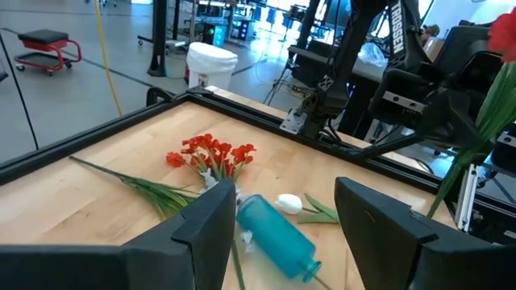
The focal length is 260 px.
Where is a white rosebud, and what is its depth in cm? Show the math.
Position in the image: (289, 202)
Opposite edges: (276, 200), (302, 207)
Apparent size = √((302 - 276)² + (207 - 200)²) = 27 px
Actual size ≈ 4.6 cm
Distance from the camera = focal length × actual size / apparent size = 260 × 4.6 / 27 = 44.3 cm
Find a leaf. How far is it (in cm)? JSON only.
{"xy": [319, 206], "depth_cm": 49.1}
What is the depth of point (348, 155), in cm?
69.0
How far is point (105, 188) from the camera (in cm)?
40.6
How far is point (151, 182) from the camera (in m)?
0.41
